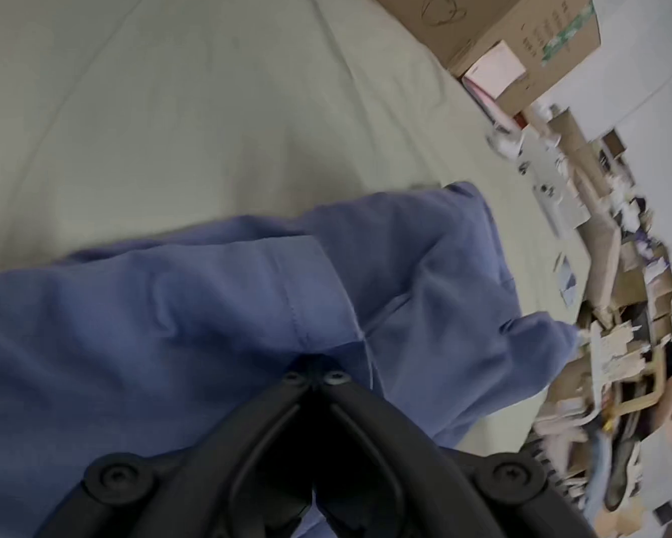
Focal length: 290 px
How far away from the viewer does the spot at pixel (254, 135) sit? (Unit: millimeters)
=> 154
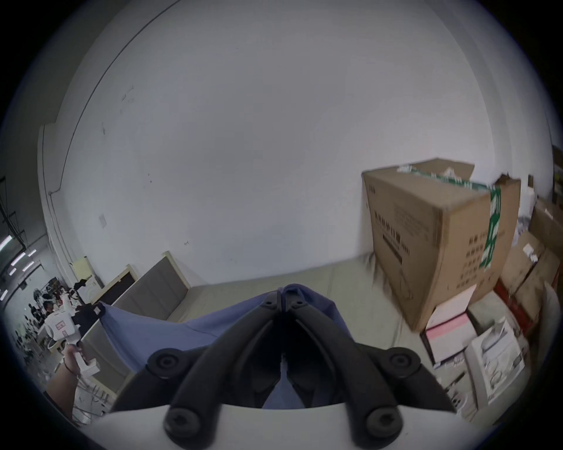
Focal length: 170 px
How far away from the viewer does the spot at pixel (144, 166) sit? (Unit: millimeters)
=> 931
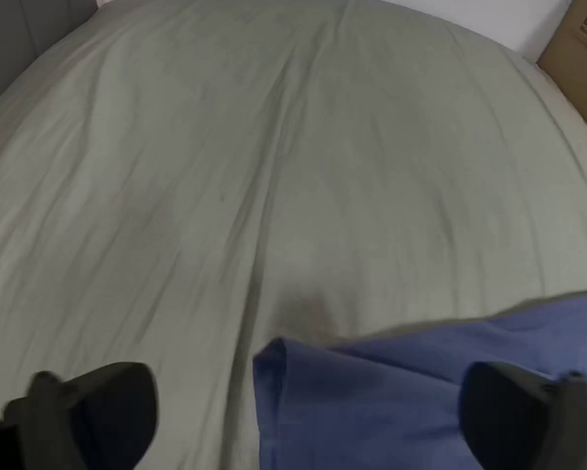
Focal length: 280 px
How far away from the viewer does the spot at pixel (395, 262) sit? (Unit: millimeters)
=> 189
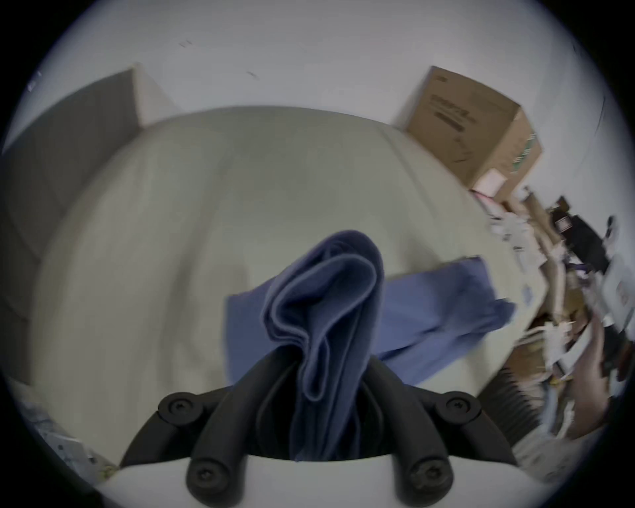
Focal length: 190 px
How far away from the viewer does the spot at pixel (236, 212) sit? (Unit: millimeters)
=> 287
